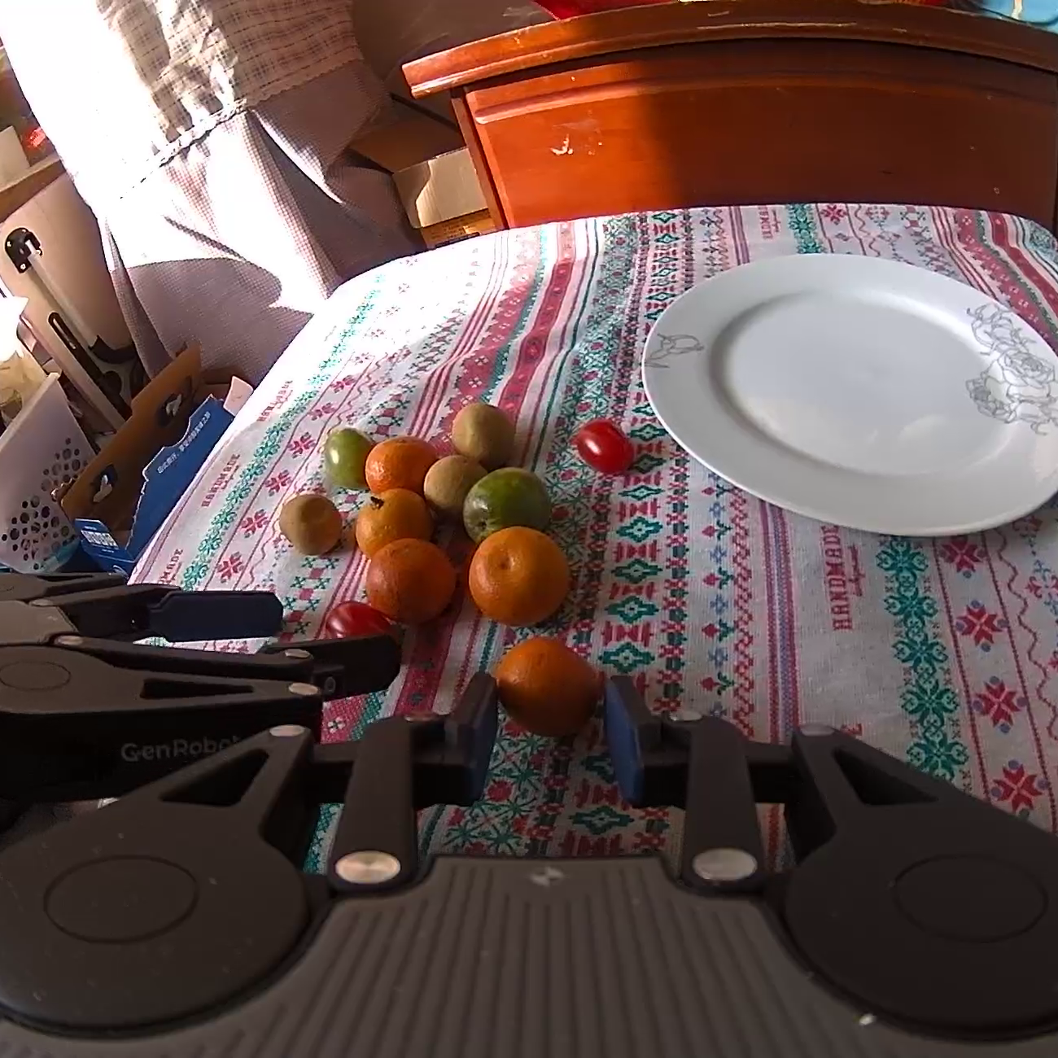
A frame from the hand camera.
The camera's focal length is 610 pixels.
Suppose wrapping paper unrolled sideways across the frame reached the small orange fruit at (411, 578) first and the tomato at (601, 442) second. Which edge, right or left, did it start at?

Left

Which direction, left or right, should a viewer glance to move from the tomato at (601, 442) over to the small orange fruit at (411, 578) in this picture?

Left

Where would you grab the white plate at (872, 395), its left or right side, to pull it out toward the nearest side edge of the image?

Right

Splitting the image down the middle, would the right piece hold less or more of the white plate at (872, 395) than the left piece?

More

